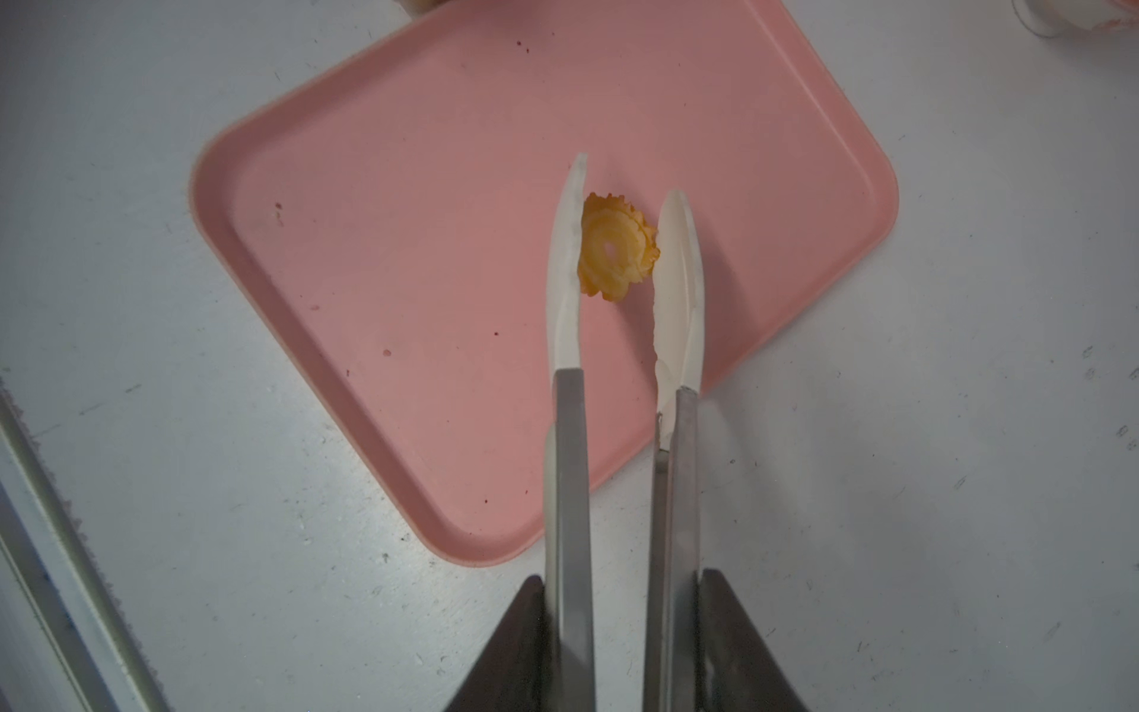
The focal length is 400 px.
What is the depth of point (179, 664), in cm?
16.7
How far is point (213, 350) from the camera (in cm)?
18.3
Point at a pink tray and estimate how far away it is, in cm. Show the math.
Location: (374, 199)
Opposite edges: (311, 385), (802, 35)
Span in the image = √((802 − 311)² + (385 − 35)²) = 603 px
Physical span ≈ 32.5 cm
Depth = focal length × physical span / span in the image = 400 × 32.5 / 603 = 21.6 cm
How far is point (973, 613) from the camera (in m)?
0.224
